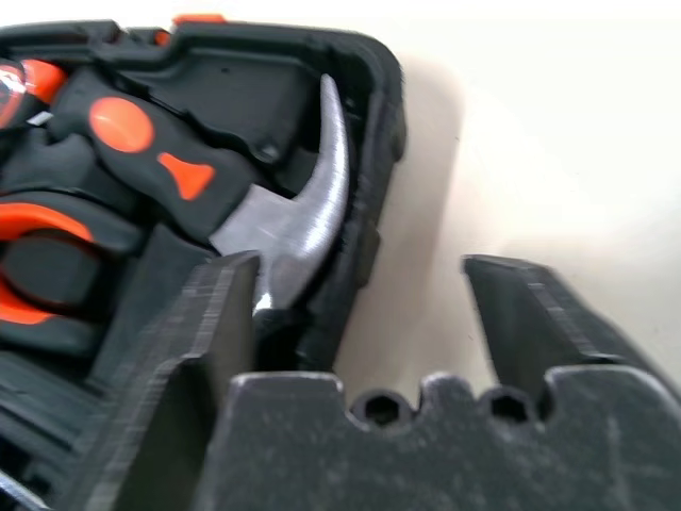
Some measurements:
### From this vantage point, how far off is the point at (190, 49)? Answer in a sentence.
From the lens, the point at (190, 49) is about 15.0 centimeters away.

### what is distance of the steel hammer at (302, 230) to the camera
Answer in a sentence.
The distance between the camera and the steel hammer at (302, 230) comes out to 11.4 centimeters.

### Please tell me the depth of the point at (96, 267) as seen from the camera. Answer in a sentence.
Relative to the camera, the point at (96, 267) sits at a depth of 14.0 centimeters.

